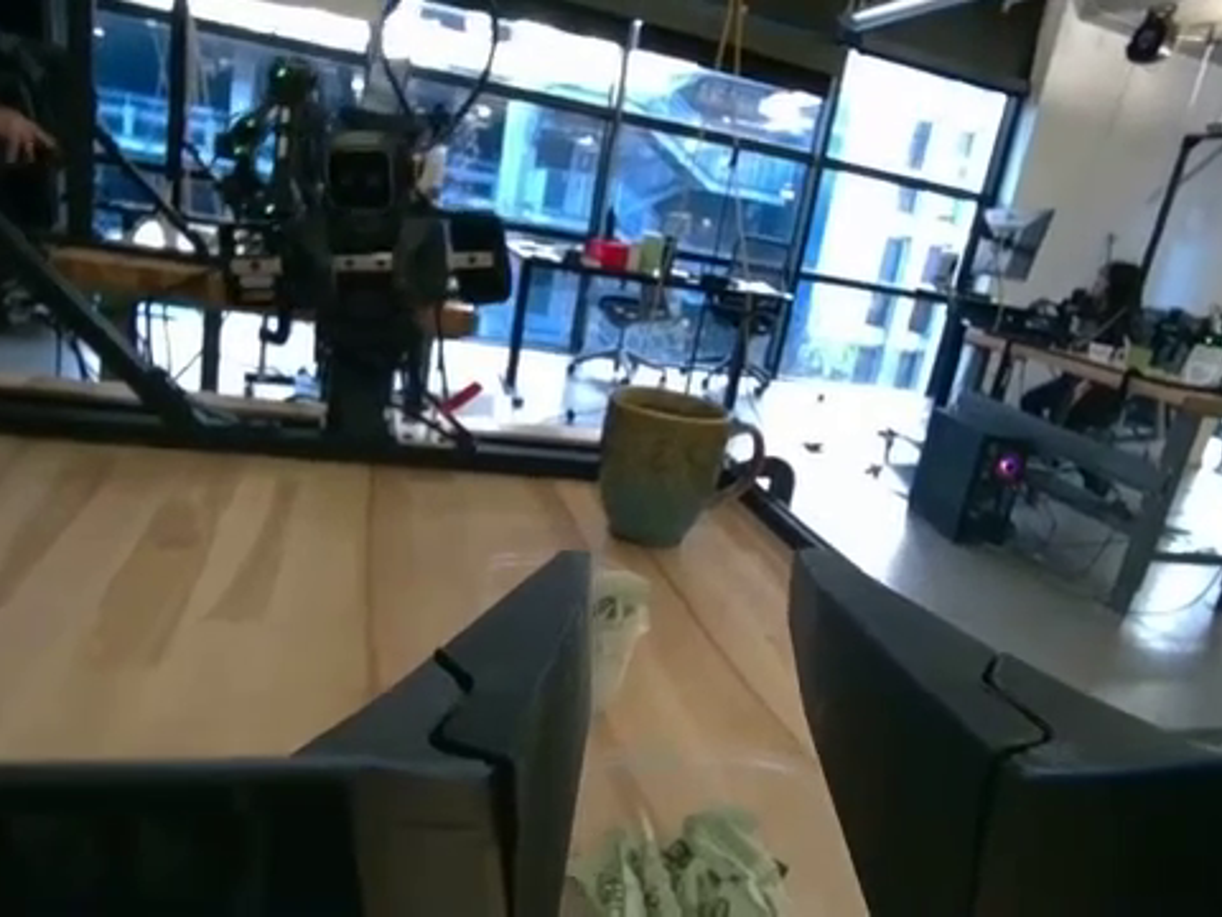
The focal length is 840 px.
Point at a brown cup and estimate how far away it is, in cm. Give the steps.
Position in the image: (668, 464)
Edges: (674, 546), (688, 396)
Size in the image = √((688 − 674)² + (546 − 396)²) = 151 px
Physical size ≈ 12.4 cm
Distance from the camera = focal length × physical size ÷ size in the image = 840 × 12.4 ÷ 151 = 69.0 cm
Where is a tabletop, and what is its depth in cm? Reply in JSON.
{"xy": [131, 561], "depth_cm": 49.8}
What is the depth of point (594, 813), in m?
0.362
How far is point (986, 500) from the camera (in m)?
3.584
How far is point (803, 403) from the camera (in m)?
4.908
